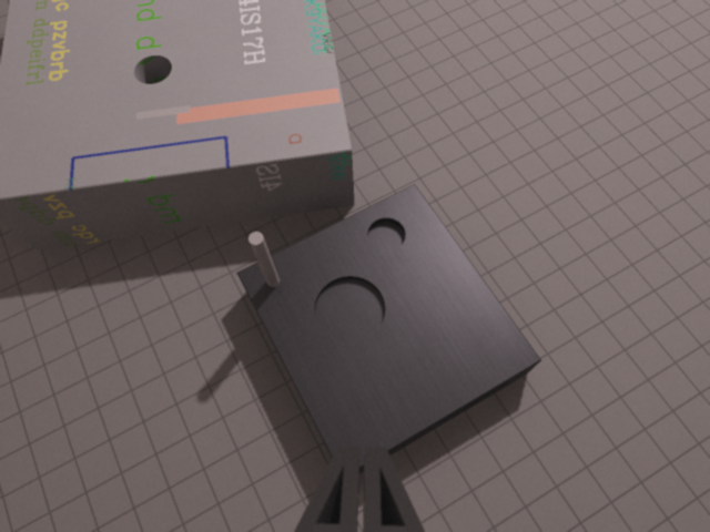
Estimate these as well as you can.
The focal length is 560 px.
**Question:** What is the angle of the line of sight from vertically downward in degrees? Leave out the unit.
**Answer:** 25

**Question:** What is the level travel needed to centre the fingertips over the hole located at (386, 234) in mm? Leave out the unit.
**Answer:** 108

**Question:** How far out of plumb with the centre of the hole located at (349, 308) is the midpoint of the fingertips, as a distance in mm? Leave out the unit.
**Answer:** 73

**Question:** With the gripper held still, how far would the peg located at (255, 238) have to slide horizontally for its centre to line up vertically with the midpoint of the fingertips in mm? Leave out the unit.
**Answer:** 93

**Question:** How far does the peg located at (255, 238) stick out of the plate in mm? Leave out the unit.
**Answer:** 40

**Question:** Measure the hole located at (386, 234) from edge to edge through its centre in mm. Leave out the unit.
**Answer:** 17

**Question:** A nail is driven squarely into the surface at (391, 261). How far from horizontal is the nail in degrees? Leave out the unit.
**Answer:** 90

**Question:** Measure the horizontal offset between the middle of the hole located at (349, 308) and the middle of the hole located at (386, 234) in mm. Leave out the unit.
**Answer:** 38

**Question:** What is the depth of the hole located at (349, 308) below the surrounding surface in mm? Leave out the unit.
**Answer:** 3

